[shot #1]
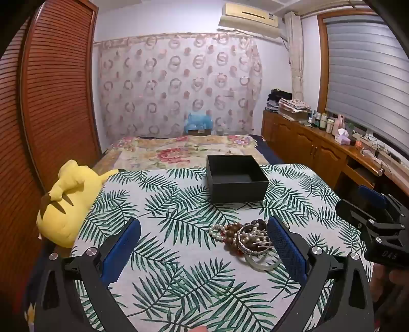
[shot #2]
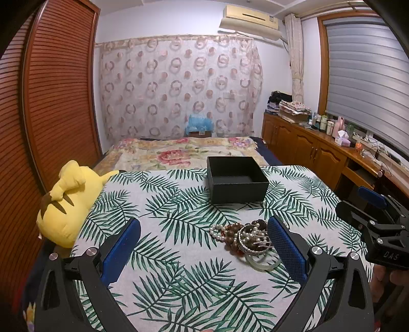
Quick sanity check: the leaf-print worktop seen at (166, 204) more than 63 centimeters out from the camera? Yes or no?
no
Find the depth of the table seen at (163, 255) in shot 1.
23 centimeters
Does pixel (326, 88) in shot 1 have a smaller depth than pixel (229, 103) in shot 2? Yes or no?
yes
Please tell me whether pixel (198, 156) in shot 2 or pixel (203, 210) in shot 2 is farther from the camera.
pixel (198, 156) in shot 2
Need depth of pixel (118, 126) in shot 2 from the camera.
195 centimeters
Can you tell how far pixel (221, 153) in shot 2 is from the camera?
129 centimeters
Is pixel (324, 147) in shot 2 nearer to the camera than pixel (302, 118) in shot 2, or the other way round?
pixel (324, 147) in shot 2
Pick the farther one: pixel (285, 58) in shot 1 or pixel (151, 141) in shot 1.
pixel (285, 58) in shot 1
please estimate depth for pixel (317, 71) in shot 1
130 centimeters
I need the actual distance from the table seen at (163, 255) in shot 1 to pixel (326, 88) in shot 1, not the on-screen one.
225 centimeters
